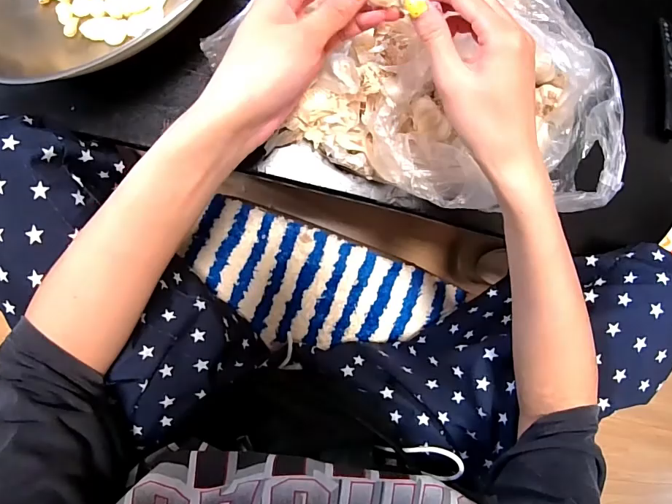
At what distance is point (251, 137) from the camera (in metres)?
0.236

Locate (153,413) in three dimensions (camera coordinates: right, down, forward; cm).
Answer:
(-16.1, 13.9, 35.3)

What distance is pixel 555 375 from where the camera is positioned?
28.5cm

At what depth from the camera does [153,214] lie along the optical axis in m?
0.231

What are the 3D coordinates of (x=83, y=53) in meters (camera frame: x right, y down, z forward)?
(-0.208, -0.177, 0.312)

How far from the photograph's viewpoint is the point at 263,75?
0.210 metres

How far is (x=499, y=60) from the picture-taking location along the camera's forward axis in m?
0.210

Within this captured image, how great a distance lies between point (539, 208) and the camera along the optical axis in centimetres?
24.7

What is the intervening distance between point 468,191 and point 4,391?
1.108 feet

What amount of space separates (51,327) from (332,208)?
570 mm

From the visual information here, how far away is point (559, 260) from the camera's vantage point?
26.1 centimetres

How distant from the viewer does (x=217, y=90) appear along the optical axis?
0.709 feet

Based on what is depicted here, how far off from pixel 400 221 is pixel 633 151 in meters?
0.463

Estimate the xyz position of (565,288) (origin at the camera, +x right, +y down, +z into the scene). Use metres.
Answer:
(0.149, 0.020, 0.264)

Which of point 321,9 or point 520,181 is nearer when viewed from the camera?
point 321,9

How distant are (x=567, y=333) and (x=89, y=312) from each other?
1.018 ft

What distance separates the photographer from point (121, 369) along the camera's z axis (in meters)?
0.310

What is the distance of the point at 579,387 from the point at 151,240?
0.304 meters

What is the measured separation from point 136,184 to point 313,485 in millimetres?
195
